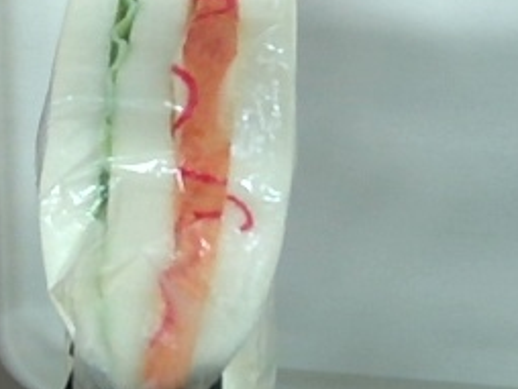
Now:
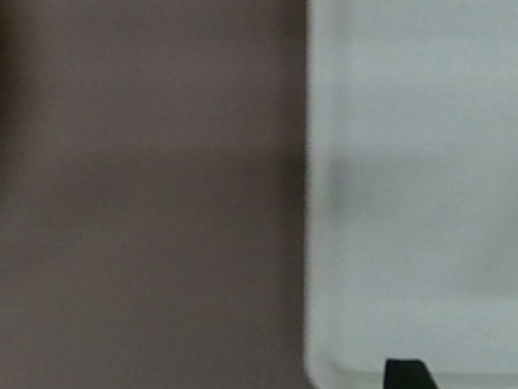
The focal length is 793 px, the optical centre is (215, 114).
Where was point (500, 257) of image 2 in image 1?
hidden
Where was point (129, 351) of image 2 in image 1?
out of view
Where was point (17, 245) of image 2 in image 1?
out of view
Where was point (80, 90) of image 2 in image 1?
out of view
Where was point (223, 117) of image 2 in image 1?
out of view
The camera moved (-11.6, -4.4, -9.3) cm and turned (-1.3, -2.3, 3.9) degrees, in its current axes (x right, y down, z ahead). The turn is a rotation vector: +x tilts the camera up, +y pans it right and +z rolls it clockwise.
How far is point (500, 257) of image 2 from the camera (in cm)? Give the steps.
Match in image 1: hidden, so can't triangulate
Depth by eye: about 40.7 cm
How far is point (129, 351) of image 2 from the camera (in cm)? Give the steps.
Match in image 1: out of view, so can't triangulate
Depth by eye: about 44.8 cm
